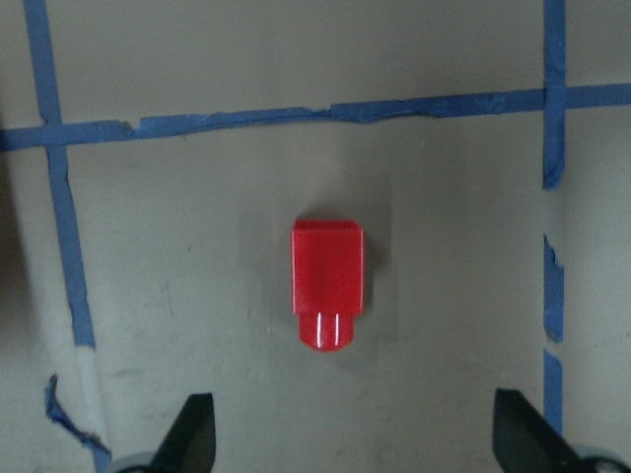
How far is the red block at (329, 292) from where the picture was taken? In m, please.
It's roughly 0.196 m from the lens.
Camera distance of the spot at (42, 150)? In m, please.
Depth: 0.216 m.
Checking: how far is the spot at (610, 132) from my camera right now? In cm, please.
About 21.8 cm.
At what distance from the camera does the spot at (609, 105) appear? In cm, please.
That's 21.6 cm.
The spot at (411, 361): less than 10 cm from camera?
No
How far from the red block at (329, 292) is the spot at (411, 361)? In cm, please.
It comes to 7.1 cm.
